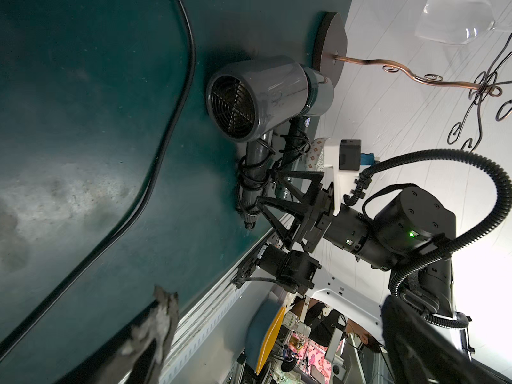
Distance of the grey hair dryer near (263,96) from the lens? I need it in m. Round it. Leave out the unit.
0.21
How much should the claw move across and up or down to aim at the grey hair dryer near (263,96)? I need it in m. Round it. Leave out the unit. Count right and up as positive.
(-0.01, 0.07)
